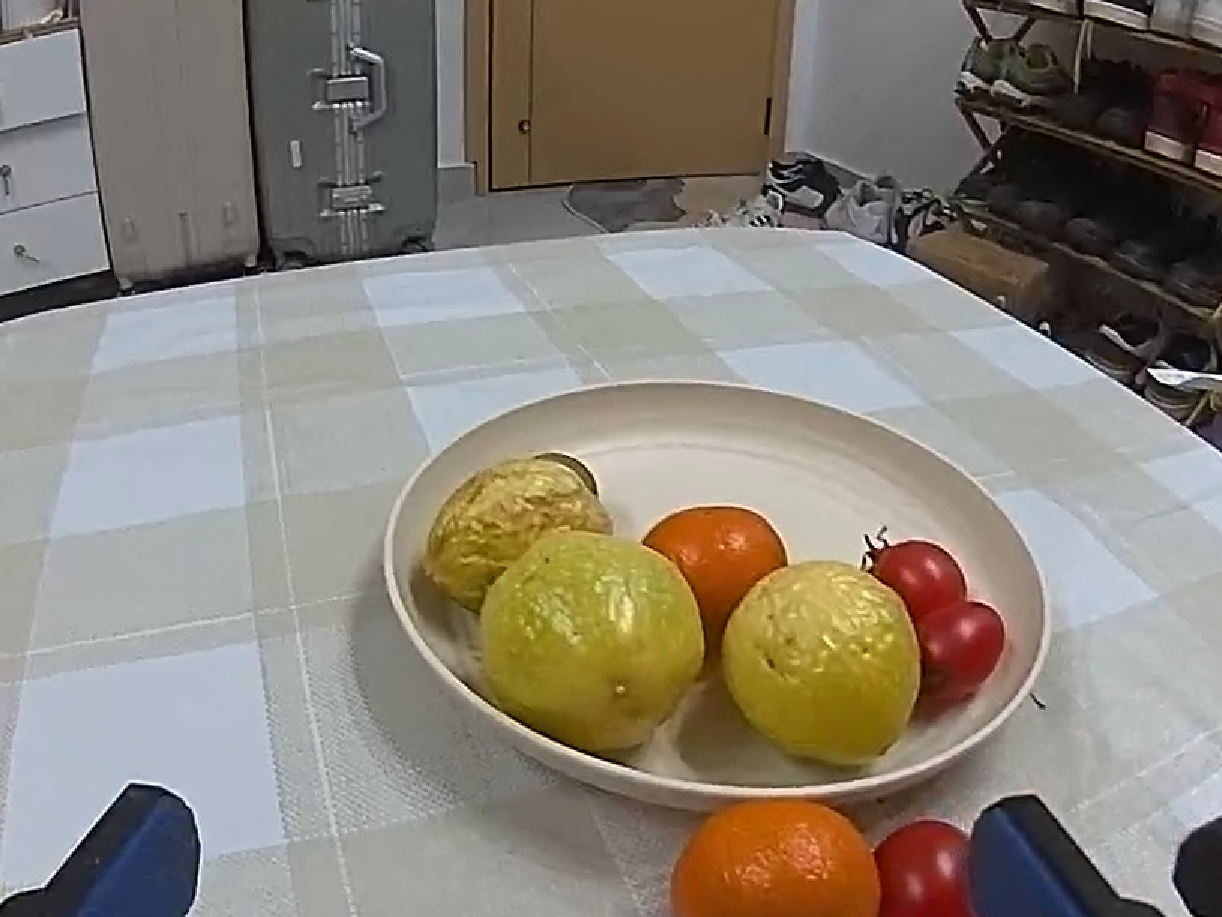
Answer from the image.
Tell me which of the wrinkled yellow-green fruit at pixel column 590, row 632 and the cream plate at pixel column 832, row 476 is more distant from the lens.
The cream plate
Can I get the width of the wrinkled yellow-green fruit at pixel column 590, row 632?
6.1 centimetres
